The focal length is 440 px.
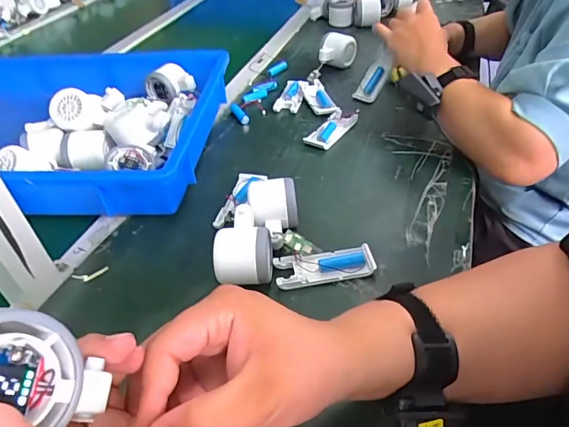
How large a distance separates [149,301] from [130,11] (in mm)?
1312

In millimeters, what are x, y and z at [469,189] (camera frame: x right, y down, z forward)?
(237, -30, 557)

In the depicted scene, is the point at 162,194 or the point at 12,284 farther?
the point at 162,194

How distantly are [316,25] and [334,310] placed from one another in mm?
807

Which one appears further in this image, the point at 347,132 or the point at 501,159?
the point at 347,132

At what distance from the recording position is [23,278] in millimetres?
417

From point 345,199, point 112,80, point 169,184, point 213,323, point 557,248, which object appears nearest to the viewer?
point 213,323

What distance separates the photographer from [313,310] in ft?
1.427

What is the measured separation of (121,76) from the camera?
2.635 feet

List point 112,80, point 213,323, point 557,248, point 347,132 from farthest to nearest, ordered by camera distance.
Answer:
point 112,80, point 347,132, point 557,248, point 213,323

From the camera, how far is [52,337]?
0.596 feet

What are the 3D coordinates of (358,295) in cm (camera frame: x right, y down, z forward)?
(7.6, 8.4, 44.3)

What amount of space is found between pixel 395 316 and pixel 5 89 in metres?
0.798

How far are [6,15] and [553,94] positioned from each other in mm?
1257

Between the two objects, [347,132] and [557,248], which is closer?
[557,248]

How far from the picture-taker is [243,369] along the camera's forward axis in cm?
23.0

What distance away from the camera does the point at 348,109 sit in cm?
72.0

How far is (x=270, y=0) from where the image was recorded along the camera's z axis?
1322 millimetres

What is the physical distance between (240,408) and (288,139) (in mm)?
500

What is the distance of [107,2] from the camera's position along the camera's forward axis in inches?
56.10

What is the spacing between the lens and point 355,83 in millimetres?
834

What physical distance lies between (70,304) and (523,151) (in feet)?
1.750

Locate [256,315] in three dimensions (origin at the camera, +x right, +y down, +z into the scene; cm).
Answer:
(-1.6, 6.0, 25.3)
